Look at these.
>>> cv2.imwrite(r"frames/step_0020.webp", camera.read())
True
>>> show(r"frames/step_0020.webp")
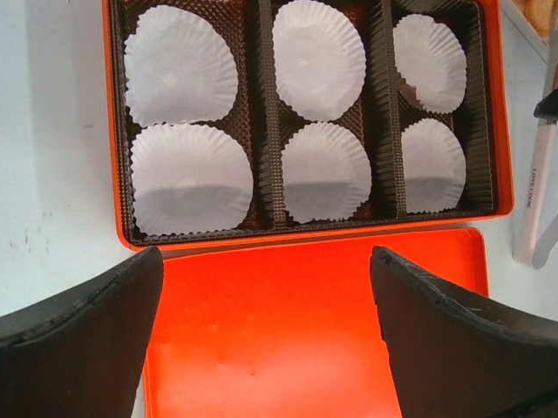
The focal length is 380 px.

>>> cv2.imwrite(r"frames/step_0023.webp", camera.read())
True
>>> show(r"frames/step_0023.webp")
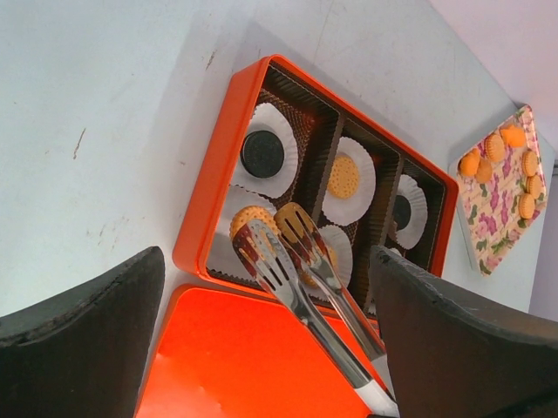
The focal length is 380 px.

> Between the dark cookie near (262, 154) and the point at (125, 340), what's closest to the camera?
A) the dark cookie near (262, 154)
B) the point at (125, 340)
B)
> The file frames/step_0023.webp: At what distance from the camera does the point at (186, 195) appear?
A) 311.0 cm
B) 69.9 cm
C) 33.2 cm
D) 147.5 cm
C)
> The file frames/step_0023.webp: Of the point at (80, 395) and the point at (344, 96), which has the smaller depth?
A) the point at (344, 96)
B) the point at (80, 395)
B)
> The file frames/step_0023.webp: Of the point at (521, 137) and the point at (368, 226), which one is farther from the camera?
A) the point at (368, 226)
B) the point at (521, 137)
B)
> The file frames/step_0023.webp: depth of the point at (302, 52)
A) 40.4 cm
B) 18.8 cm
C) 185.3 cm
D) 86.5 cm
A)
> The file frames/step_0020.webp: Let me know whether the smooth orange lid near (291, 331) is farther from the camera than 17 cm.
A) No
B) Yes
B)
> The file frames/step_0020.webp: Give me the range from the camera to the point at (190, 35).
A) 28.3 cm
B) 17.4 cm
A)
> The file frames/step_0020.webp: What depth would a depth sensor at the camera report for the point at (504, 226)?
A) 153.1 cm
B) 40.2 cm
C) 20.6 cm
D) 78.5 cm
B)
